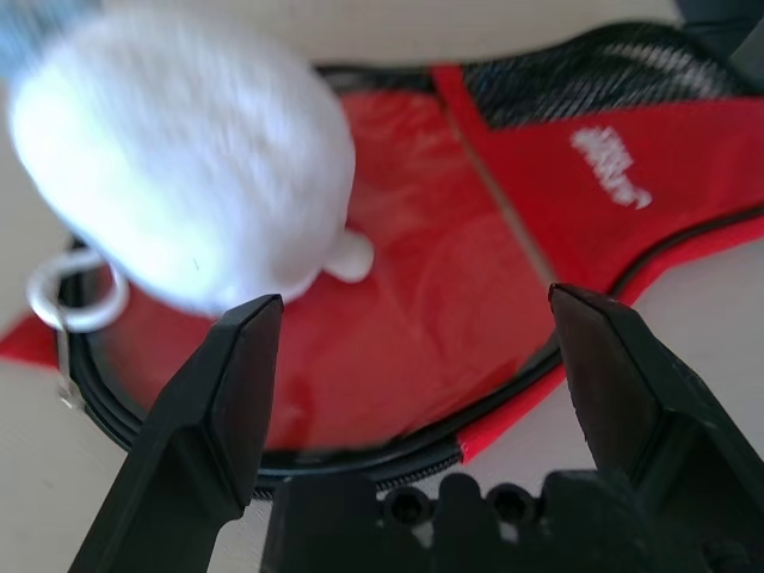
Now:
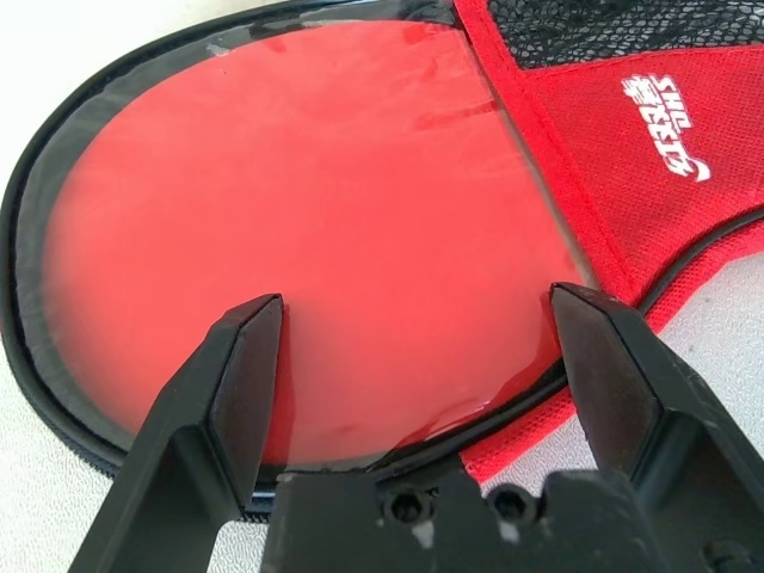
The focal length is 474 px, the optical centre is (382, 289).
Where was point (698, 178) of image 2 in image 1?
[640, 205]
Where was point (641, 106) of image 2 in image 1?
[589, 152]
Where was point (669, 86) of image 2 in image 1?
[613, 134]
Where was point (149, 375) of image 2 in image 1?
hidden
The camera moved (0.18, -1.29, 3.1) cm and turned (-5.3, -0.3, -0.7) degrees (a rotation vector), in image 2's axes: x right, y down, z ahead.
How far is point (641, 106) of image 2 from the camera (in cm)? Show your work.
Same point in image 1: (589, 152)
Lens distortion: small
Without the rotation = (589, 152) rotated by (5.3, 0.3, 0.7) degrees = (601, 105)
Parallax in x = 601 - 641 = -40 px
Pixels from centre = 601 - 382 = 219 px
Depth = (focal length · move right - pixels from centre · move ahead) / parallax = (474 · 0.18 - 219 · 3.1) / (-40) = (85.32 - 678.9) / (-40) = -593.58 / (-40) = 14.8 cm
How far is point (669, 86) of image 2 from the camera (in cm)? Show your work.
Same point in image 1: (613, 134)
Lens distortion: small
Without the rotation = (613, 134) rotated by (5.3, 0.3, 0.7) degrees = (627, 86)
Parallax in x = 627 - 669 = -42 px
Pixels from centre = 627 - 382 = 245 px
Depth = (focal length · move right - pixels from centre · move ahead) / parallax = (474 · 0.18 - 245 · 3.1) / (-42) = (85.32 - 759.5) / (-42) = -674.18 / (-42) = 16.1 cm
